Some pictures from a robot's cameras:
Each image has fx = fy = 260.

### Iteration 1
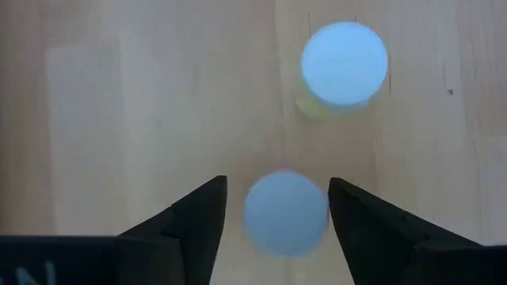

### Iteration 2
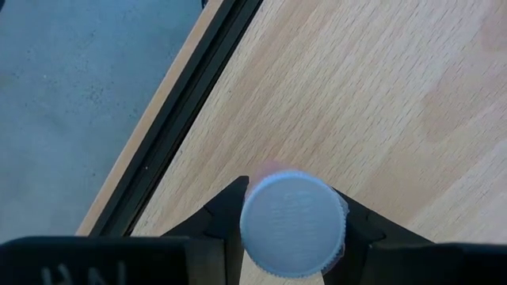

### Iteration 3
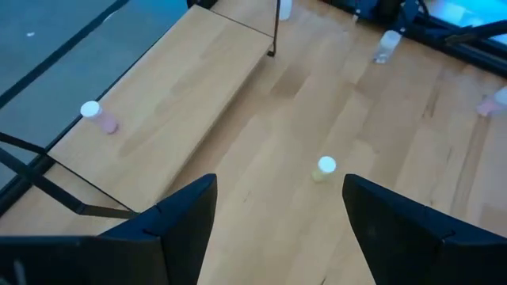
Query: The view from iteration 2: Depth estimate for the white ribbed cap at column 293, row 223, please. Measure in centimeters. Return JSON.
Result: {"answer_cm": 6.1}

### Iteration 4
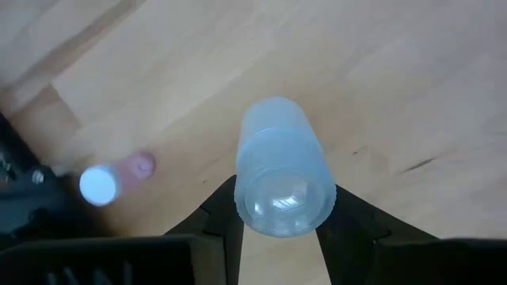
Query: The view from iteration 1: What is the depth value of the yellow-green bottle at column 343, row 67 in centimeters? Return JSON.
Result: {"answer_cm": 7.8}
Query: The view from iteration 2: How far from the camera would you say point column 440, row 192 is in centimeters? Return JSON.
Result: {"answer_cm": 12.9}
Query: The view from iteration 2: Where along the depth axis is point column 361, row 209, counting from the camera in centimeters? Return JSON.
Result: {"answer_cm": 7.6}
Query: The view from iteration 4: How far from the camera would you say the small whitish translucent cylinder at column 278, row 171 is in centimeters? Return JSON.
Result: {"answer_cm": 7.3}
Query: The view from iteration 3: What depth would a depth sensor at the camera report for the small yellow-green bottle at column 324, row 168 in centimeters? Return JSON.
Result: {"answer_cm": 39.2}
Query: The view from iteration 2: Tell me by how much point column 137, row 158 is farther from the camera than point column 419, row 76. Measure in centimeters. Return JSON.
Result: {"answer_cm": 4.5}
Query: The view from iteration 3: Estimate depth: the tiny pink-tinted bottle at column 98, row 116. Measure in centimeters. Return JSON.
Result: {"answer_cm": 37.8}
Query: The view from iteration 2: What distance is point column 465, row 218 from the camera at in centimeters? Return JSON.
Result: {"answer_cm": 12.9}
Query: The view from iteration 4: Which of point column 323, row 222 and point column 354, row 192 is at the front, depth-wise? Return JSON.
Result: {"answer": "point column 323, row 222"}
